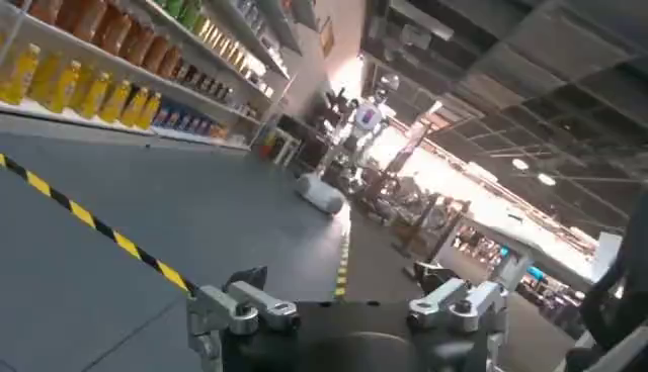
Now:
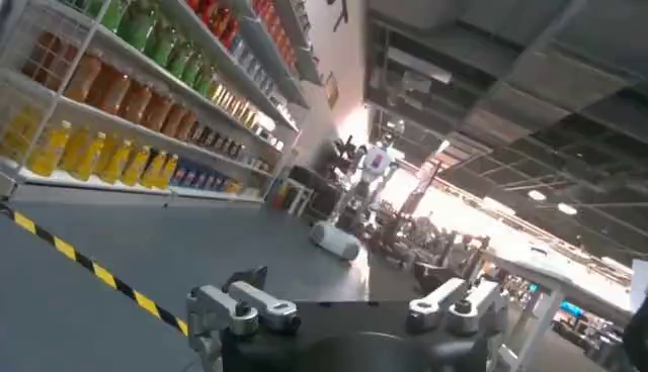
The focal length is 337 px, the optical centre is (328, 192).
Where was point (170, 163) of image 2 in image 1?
[152, 101]
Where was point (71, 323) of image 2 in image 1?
[47, 260]
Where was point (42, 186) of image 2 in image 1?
[9, 115]
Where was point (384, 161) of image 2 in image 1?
[375, 117]
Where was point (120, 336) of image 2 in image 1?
[99, 275]
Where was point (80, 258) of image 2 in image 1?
[56, 195]
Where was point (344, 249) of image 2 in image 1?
[328, 202]
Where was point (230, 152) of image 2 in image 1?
[217, 94]
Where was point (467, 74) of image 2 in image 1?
[469, 32]
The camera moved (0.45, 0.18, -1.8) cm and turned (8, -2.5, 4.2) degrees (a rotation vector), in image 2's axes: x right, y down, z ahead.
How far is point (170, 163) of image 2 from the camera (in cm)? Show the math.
In image 1: (152, 101)
Lens distortion: small
With the camera's turn undone = (152, 101) rotated by (-8, 2.5, -4.2) degrees = (170, 163)
Disparity in x = 170 − 170 = 0 px, too small to triangulate
Depth ≈ 202.8 cm
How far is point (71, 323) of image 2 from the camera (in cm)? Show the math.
In image 1: (47, 260)
Lens distortion: small
With the camera's turn undone = (47, 260) rotated by (-8, 2.5, -4.2) degrees = (67, 328)
Disparity in y = 328 − 323 = 5 px, too small to triangulate
Depth ≈ 83.8 cm
